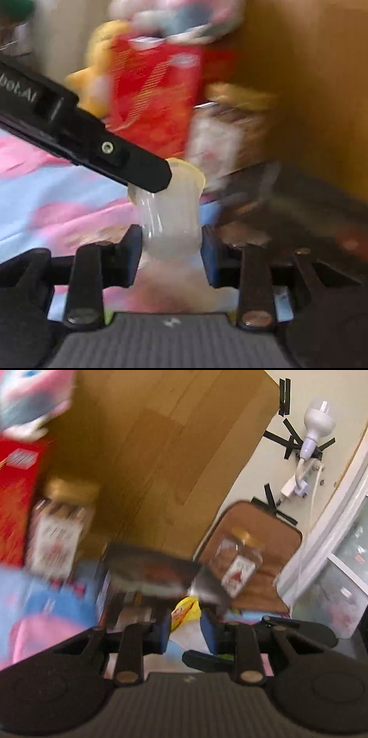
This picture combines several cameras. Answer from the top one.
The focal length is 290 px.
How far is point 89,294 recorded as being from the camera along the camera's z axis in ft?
0.215

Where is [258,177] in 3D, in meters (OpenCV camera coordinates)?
(0.081, -0.007, 0.313)

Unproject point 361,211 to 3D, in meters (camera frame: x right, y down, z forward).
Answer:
(0.191, 0.033, 0.277)

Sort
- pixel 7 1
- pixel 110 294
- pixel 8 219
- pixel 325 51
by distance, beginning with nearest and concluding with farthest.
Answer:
pixel 110 294 < pixel 8 219 < pixel 325 51 < pixel 7 1

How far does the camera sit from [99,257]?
8.6 cm

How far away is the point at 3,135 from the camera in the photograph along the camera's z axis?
491 mm

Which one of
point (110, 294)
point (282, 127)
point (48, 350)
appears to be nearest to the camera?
point (48, 350)

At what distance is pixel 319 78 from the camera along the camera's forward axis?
0.376 meters

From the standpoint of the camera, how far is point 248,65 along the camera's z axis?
1.494 ft

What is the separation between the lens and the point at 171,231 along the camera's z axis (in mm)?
138

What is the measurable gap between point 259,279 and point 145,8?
476mm

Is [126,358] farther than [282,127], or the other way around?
[282,127]

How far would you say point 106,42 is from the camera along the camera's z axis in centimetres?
51.7

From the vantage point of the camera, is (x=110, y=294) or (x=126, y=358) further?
(x=110, y=294)

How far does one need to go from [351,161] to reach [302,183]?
124mm

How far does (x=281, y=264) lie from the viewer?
84 mm

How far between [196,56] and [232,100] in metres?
0.078

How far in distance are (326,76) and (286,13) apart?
117 millimetres

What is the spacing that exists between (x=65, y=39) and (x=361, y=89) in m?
0.720

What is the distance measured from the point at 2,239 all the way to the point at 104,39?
44.0 cm

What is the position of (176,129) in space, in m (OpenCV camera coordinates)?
(-0.011, -0.080, 0.428)

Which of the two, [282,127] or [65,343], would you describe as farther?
[282,127]

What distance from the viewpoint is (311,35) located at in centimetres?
36.1
